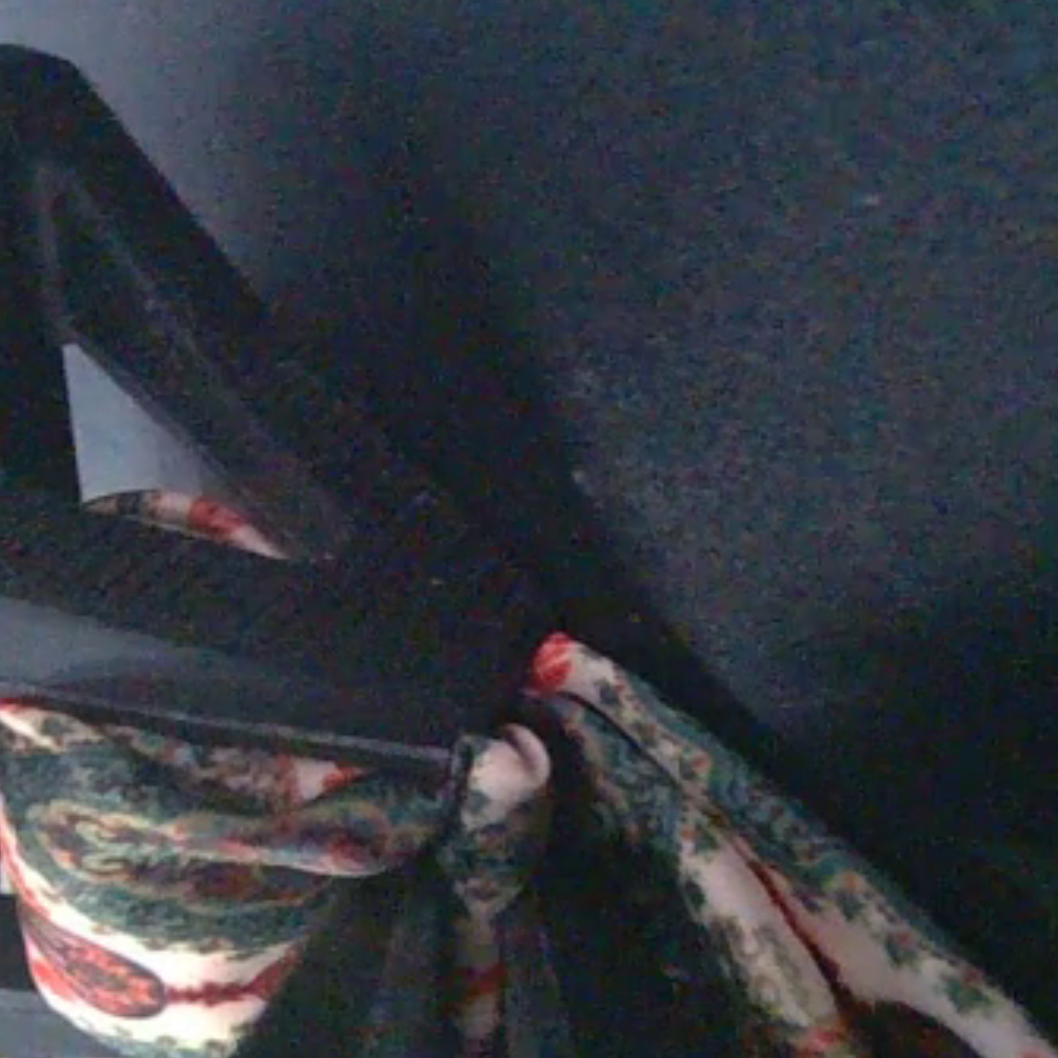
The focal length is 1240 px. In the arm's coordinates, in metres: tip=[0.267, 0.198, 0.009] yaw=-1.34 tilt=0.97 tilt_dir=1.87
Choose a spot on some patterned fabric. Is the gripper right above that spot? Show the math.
Patterned fabric: at (172, 882)
Going straight down, the gripper lands at: (567, 856)
Gap right in the image ~ -0.007 m
Gap up in the image ~ 0.009 m (measured parallel to the ground, though from here the point appears below the landing spot)
Image right, in the arm's axes = (cos(yaw), sin(yaw)) = (cos(-1.34), sin(-1.34)) = (0.229, -0.973)
Image up, in the arm's axes = (-sin(yaw), cos(yaw)) = (0.973, 0.229)
Move = gap right * image right + gap up * image up = -0.007 * (0.229, -0.973) + 0.009 * (0.973, 0.229) = (0.007, 0.009) m
Goal = tip + move = (0.267, 0.198) + (0.007, 0.009) = (0.274, 0.207) m
Length of the move = sqrt(0.007**2 + 0.009**2) = 0.011 m
Lined up (within 0.02 m)? 0.011 < 0.02, so yes
